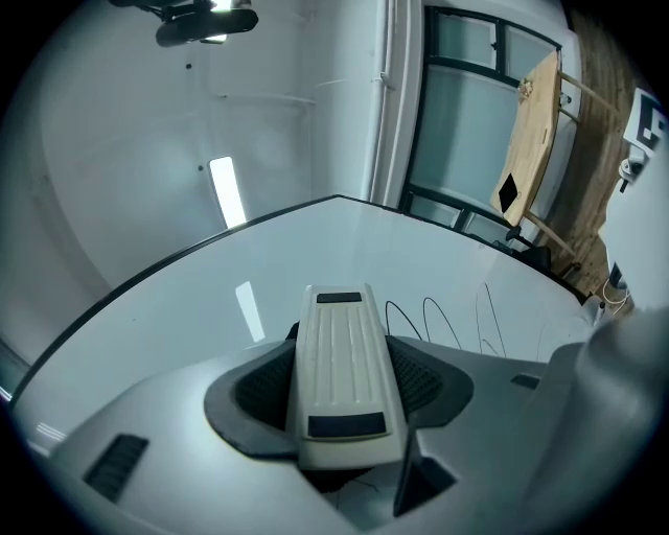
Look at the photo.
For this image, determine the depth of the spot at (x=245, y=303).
0.130 m
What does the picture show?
A wrist camera view of a gripper with a cream ribbed block at its dark fingers, over a glossy white table with curved black lines, in a room with a wooden desk.
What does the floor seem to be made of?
The floor looks like brown wood planks.
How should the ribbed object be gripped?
Gently, by its long sides.
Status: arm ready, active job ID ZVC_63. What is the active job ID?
ZVC_63
